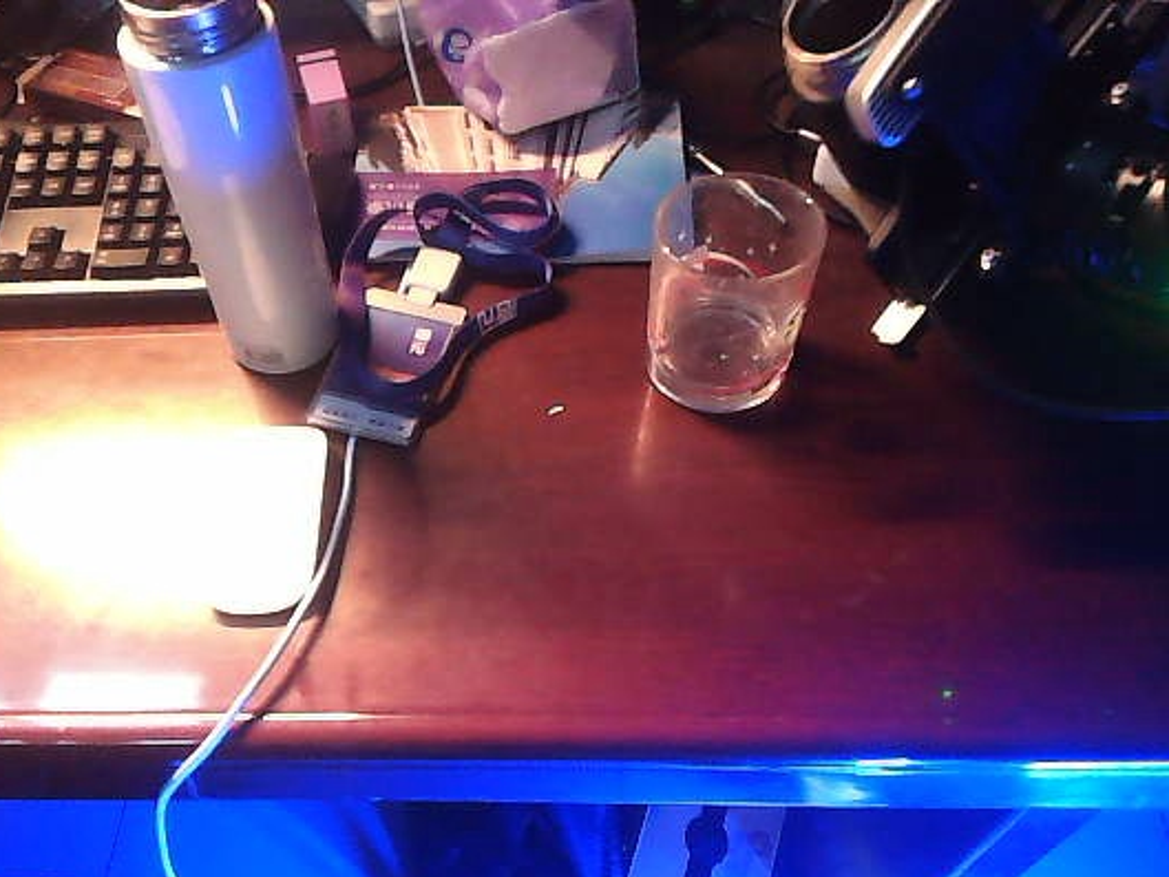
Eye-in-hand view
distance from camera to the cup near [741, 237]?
Approximately 48.4 cm.

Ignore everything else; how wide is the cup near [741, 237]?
Approximately 7.0 cm.

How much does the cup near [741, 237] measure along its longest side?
Approximately 11.2 cm.

